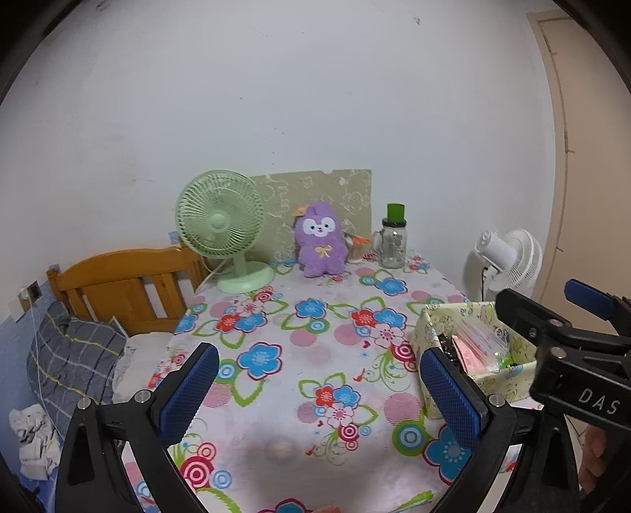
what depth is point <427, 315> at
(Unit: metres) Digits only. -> 0.332
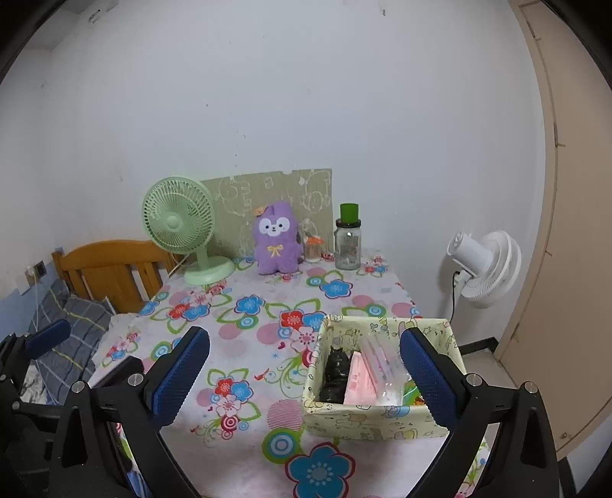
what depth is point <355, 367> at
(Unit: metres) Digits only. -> 0.282
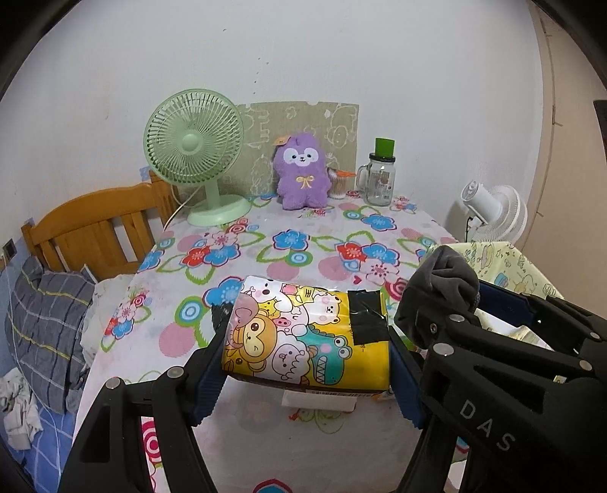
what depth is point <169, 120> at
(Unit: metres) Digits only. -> 0.330
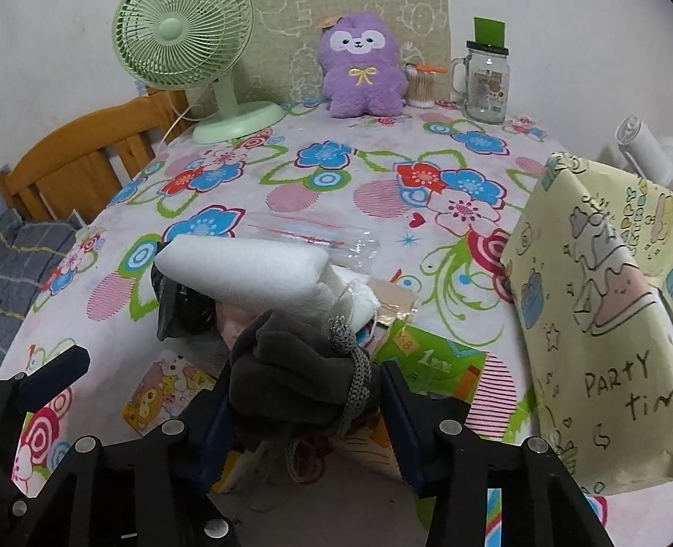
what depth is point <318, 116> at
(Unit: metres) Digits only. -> 0.477
